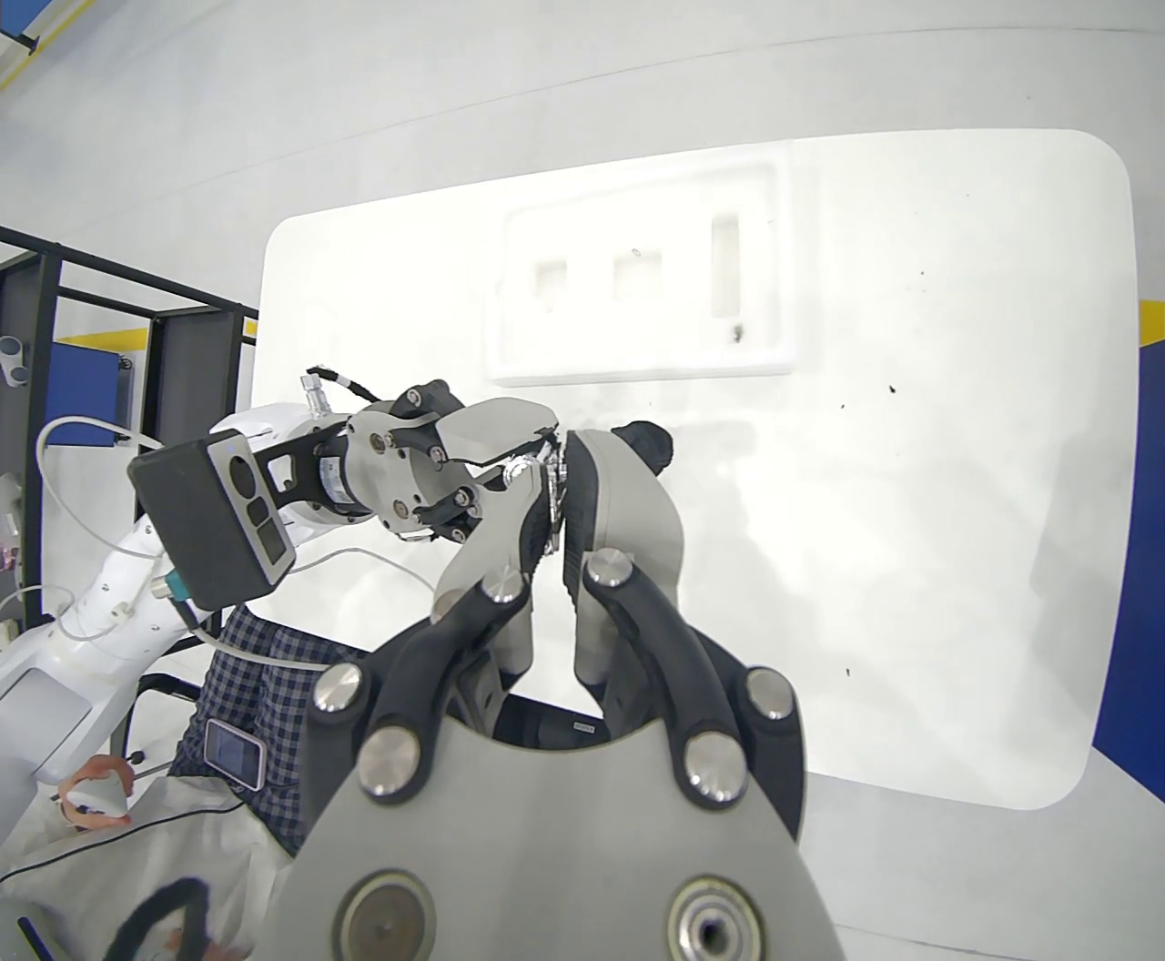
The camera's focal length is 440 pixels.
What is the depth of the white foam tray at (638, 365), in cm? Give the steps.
True size ≈ 30.1 cm
Opposite edges: (494, 272), (793, 258)
Size in pixels = sqrt((793 - 494)^2 + (272 - 258)^2) = 299 px
Depth = focal length * true size / size in pixels = 440 * 30.1 / 299 = 44.3 cm
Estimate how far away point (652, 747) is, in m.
0.061
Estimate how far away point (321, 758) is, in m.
0.059
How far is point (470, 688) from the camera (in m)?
0.077
